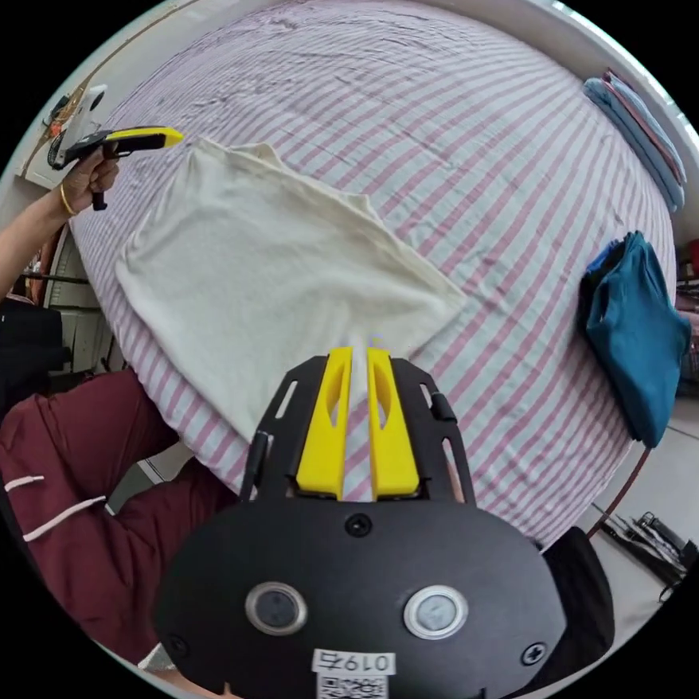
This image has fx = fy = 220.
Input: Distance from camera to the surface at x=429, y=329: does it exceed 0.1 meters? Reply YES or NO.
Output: YES
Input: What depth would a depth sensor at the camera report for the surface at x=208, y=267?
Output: Somewhere near 0.25 meters.
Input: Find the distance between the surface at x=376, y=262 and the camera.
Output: 0.22 meters.
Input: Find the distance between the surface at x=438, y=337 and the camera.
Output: I'd estimate 0.23 meters.
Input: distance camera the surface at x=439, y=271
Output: 0.23 meters, roughly.
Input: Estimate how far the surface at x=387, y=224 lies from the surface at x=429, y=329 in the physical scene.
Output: I'd say 0.13 meters.
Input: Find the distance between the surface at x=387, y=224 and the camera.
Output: Around 0.23 meters.
